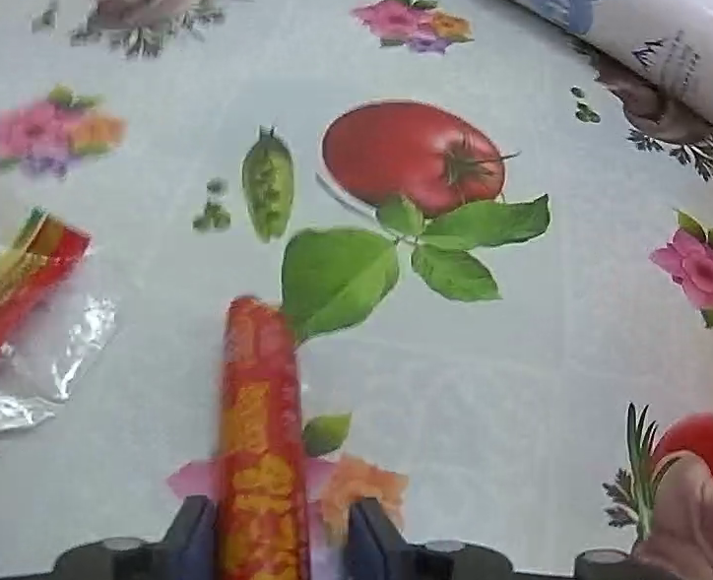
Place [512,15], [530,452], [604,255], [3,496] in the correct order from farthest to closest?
[512,15]
[604,255]
[530,452]
[3,496]

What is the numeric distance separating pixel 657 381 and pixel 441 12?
8.77 inches

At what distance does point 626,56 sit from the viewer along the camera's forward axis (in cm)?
32.6

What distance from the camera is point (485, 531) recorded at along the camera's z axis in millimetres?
175

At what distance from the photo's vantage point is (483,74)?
317 millimetres

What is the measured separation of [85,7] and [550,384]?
0.927 ft

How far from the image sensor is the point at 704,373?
218 millimetres

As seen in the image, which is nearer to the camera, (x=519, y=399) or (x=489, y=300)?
(x=519, y=399)

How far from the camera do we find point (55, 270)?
0.674 ft

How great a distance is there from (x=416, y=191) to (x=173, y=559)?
0.599ft

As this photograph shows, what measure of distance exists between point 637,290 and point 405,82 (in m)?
0.133

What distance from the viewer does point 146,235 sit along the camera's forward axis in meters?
0.227

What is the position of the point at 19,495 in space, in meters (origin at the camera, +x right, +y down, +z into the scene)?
(-0.084, 0.051, 0.164)

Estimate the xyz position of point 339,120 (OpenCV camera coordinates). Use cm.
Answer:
(-0.6, -6.6, 28.0)

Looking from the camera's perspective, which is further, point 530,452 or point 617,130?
point 617,130

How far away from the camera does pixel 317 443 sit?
18.6 centimetres

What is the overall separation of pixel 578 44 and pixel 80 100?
0.803 feet

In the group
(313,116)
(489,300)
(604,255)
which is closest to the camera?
(489,300)

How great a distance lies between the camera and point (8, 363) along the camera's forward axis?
0.188 m

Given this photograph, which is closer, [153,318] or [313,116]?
[153,318]

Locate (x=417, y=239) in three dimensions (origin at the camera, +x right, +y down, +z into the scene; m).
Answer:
(0.020, -0.017, 0.240)

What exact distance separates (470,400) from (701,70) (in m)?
0.208

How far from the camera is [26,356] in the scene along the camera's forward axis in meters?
0.191
